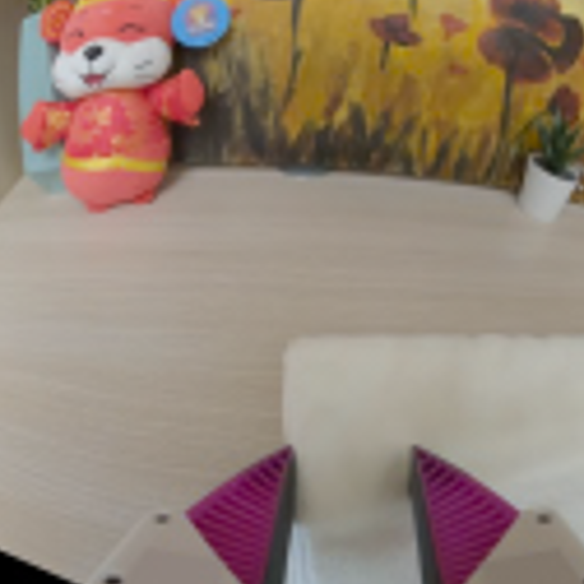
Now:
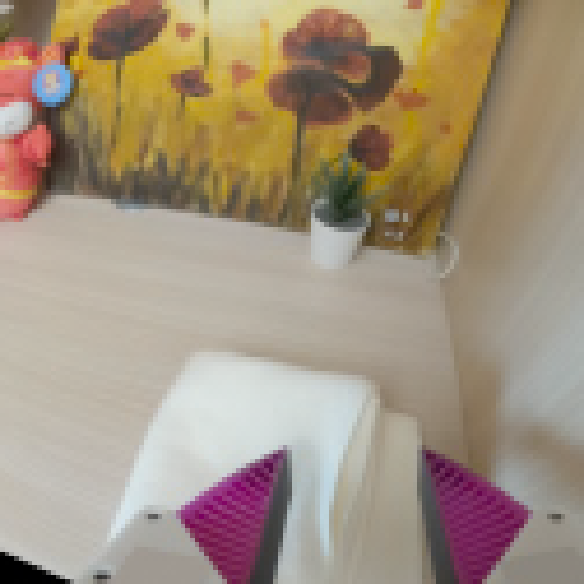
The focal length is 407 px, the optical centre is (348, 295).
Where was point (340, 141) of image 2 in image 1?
[542, 99]
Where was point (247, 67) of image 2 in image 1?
[458, 20]
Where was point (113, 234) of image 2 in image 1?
[311, 203]
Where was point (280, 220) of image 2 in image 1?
[485, 177]
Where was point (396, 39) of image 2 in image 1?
[580, 11]
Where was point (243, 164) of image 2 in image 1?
[453, 119]
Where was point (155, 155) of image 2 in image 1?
[349, 109]
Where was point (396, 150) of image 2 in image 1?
[583, 109]
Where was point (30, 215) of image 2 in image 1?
[160, 196]
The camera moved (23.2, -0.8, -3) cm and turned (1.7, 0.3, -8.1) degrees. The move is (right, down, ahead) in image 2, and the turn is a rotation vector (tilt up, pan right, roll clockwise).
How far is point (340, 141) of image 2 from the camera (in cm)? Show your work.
Match in image 1: (542, 99)
Lens distortion: too large to triangulate
Estimated depth ≈ 38.5 cm
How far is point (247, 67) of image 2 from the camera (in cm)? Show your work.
Match in image 1: (458, 20)
Lens distortion: too large to triangulate
Estimated depth ≈ 34.0 cm
